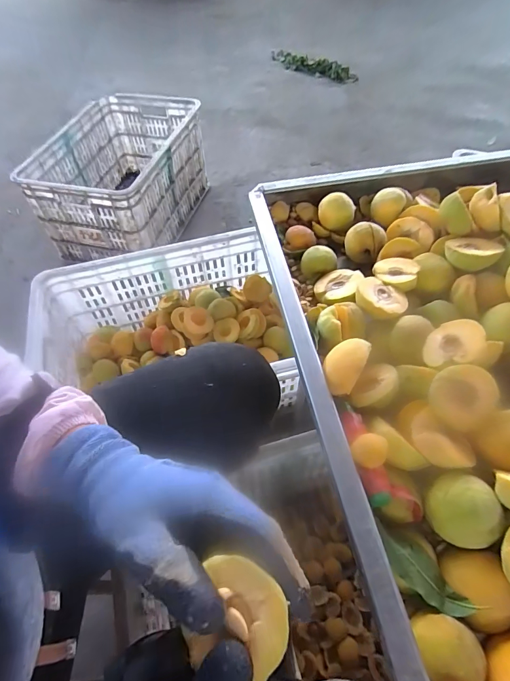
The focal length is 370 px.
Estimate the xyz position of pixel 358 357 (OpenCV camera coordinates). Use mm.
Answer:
(104, 17, 380)

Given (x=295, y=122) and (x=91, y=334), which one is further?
(x=295, y=122)

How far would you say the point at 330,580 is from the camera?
65.7 centimetres

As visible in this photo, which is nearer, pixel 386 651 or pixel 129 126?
pixel 386 651

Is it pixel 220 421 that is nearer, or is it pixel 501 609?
pixel 501 609

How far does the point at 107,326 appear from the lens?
36.01 inches

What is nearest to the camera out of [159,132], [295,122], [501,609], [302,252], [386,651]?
[386,651]

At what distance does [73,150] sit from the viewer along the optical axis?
1189 mm

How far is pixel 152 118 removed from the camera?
131.5 centimetres

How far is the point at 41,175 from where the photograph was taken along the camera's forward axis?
1094 millimetres

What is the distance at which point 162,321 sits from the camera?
86.7 cm

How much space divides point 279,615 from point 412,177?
2.111ft

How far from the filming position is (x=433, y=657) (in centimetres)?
26.7

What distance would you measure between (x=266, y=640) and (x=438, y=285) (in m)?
0.440

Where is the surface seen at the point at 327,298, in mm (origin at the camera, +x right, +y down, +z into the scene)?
(92, -52, 478)

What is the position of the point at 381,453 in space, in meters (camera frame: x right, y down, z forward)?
(0.112, 0.100, 0.330)

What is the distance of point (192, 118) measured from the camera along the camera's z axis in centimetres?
119.2

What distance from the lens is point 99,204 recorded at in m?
0.972

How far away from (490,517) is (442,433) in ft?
0.243

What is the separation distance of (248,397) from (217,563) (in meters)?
0.267

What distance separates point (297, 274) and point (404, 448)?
11.37 inches

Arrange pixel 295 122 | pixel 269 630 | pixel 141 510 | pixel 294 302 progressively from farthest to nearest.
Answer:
pixel 295 122 → pixel 294 302 → pixel 141 510 → pixel 269 630

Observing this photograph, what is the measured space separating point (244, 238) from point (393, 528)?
647 mm
